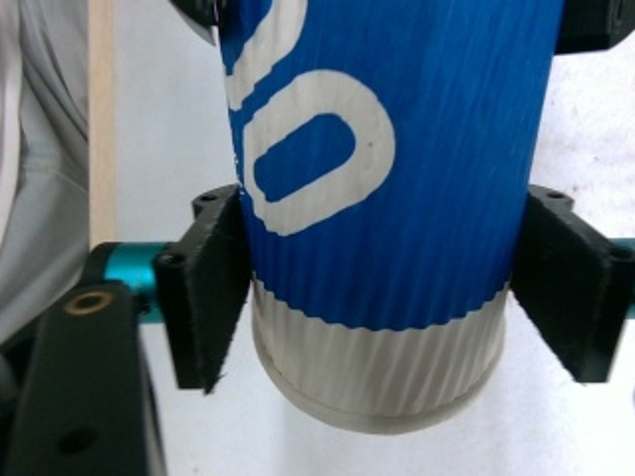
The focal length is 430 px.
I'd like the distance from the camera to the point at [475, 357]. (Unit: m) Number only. 0.092
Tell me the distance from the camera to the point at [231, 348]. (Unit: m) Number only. 0.177
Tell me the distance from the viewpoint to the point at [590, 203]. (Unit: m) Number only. 0.192
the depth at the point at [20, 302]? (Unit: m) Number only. 0.249
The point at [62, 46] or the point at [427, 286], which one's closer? point at [427, 286]
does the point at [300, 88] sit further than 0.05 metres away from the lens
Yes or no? Yes.
